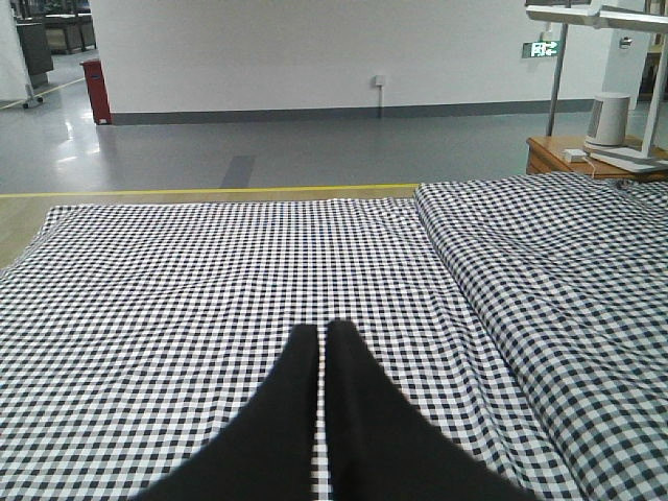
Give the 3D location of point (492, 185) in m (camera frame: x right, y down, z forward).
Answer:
(0.442, -0.114, 1.349)

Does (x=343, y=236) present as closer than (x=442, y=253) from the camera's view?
No

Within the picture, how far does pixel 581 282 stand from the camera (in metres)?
0.89

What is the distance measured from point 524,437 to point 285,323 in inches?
16.75

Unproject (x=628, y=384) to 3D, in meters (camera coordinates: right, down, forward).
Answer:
(0.379, 0.192, 0.644)

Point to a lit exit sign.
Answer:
[543, 49]

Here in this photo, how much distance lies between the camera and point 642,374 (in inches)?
26.09

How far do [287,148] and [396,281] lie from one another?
295.3 centimetres

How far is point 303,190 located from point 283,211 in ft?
5.47

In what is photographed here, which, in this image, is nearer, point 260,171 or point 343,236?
point 343,236

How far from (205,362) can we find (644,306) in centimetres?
68.8

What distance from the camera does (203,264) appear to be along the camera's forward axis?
114.5 centimetres

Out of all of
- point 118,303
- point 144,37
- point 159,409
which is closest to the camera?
point 159,409

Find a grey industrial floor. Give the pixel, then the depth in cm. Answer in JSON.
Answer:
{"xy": [262, 157], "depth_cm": 372.0}

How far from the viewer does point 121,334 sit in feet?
2.97

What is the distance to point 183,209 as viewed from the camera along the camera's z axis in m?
1.46

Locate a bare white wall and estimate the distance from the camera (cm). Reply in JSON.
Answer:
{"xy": [314, 53], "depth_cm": 445.0}

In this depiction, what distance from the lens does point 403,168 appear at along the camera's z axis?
11.154ft

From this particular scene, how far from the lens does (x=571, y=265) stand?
3.131 ft

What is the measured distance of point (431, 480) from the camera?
61 millimetres
